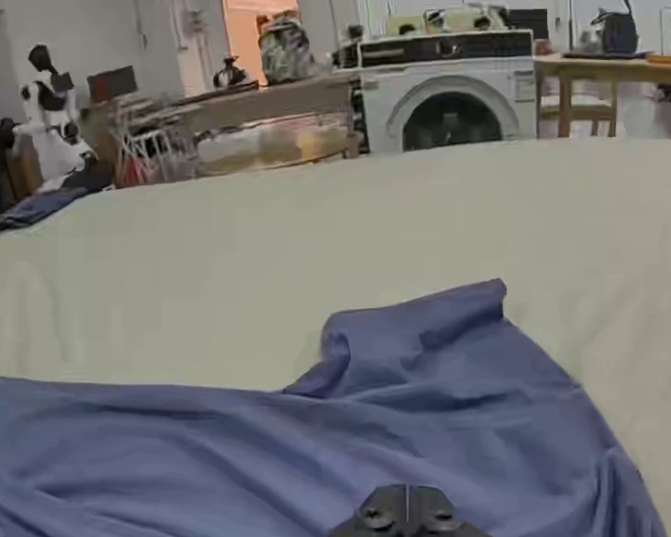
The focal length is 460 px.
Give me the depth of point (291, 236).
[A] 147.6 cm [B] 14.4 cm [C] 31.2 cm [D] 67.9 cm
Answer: D
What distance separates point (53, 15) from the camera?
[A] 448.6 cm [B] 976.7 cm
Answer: A
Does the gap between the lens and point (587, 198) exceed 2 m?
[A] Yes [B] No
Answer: B
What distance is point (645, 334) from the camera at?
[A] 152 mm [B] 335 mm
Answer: B
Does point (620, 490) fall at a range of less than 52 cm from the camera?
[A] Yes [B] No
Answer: A
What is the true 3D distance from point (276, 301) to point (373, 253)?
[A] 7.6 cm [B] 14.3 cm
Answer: B
